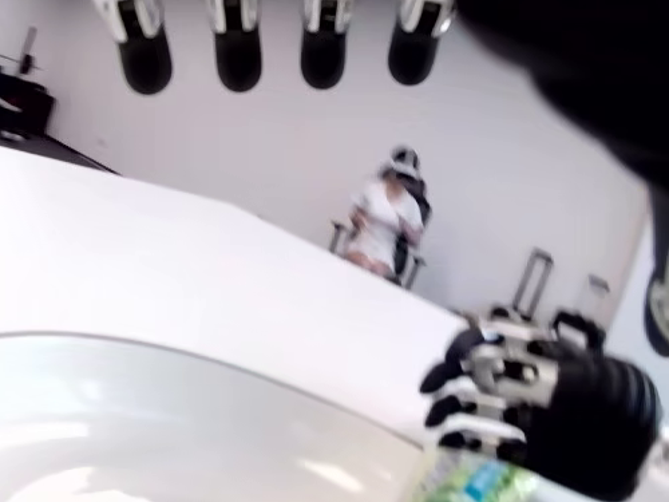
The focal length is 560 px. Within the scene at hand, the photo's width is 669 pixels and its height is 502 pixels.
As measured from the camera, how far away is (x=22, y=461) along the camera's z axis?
0.379ft

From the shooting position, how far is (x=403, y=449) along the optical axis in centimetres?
17.9

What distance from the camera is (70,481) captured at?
0.13m

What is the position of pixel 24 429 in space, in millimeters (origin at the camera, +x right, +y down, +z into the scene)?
(-79, 47, 120)

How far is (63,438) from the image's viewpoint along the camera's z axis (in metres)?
0.13

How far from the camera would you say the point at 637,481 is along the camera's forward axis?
0.611ft

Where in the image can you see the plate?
[143, 447]

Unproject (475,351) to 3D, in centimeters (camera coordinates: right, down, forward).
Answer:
(6.2, 4.4, 23.6)

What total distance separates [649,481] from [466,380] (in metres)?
0.10

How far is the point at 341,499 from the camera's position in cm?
16.6

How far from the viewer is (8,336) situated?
123 millimetres

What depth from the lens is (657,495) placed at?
0.16 meters
